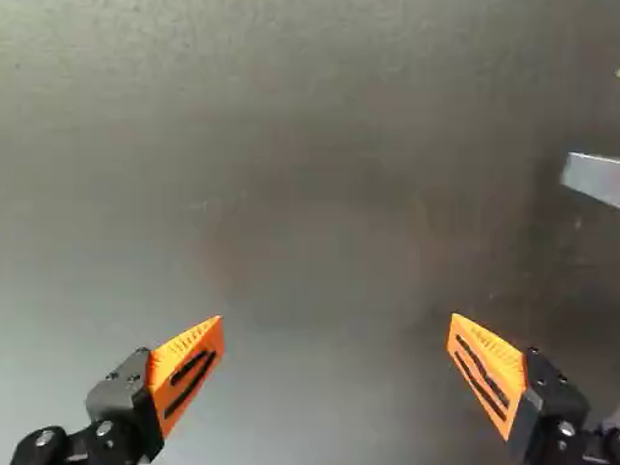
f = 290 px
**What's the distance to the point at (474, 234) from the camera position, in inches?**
Looks like 7.4 inches.

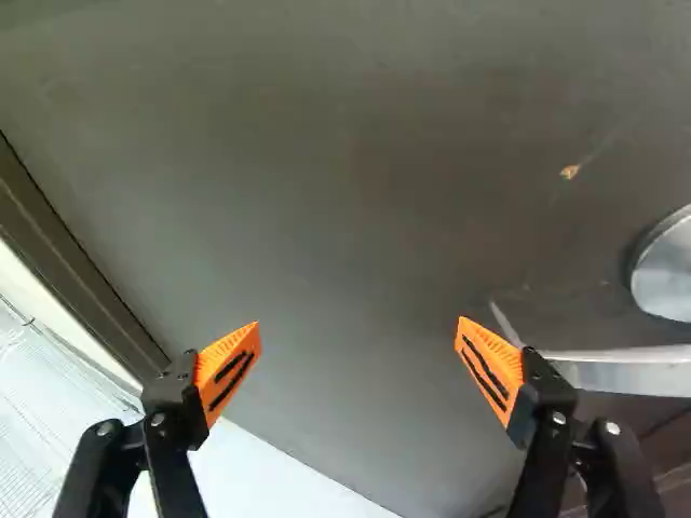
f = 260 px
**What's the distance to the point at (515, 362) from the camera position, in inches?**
Looks like 5.2 inches.

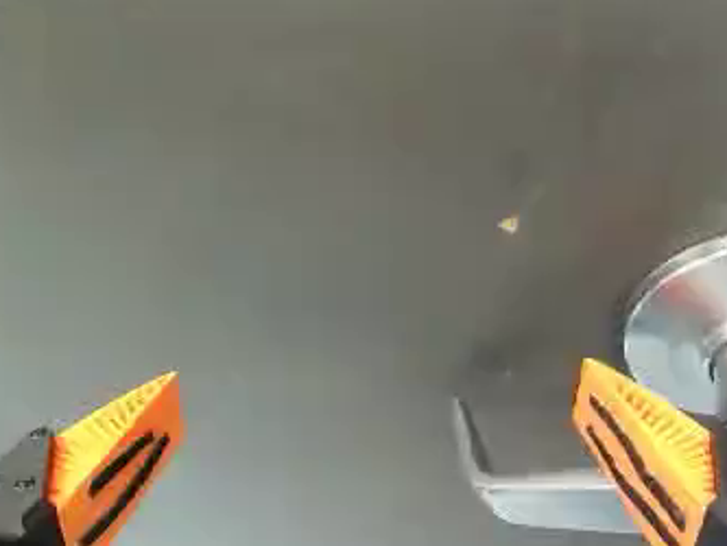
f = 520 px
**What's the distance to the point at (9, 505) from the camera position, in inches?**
Looks like 4.6 inches.

